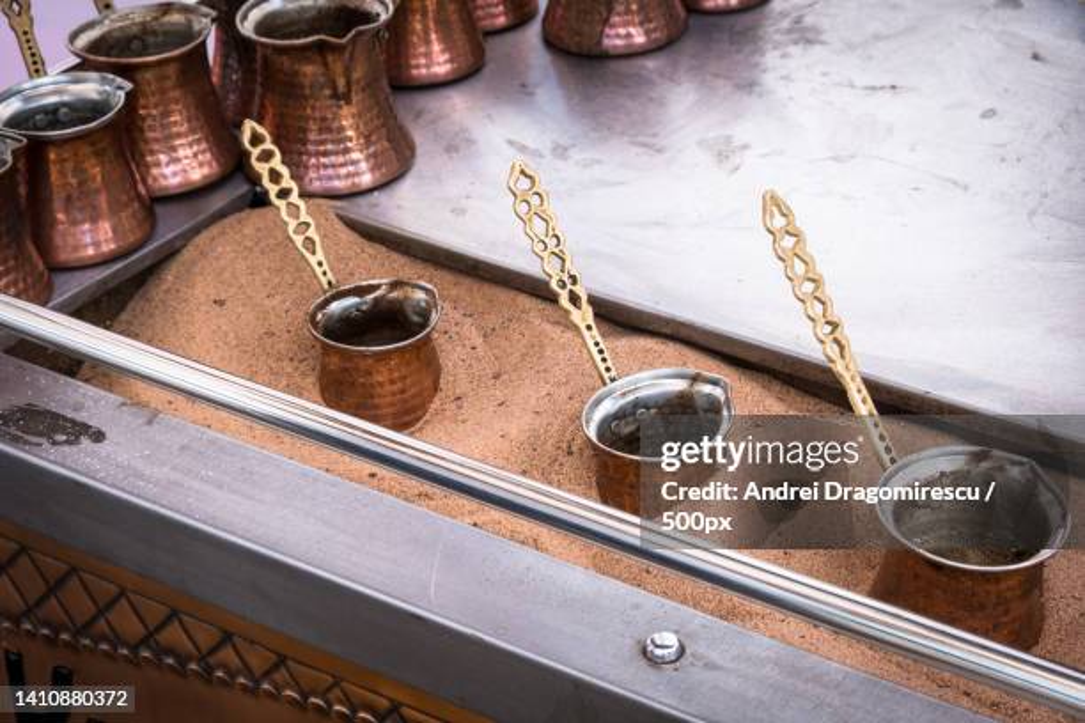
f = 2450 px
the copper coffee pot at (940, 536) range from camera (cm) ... 91.8
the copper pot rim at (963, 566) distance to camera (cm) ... 86.2
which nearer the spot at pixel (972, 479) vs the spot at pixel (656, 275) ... spot at pixel (972, 479)
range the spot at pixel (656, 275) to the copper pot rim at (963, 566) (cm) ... 27.9
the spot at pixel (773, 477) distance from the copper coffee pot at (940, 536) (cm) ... 8.9
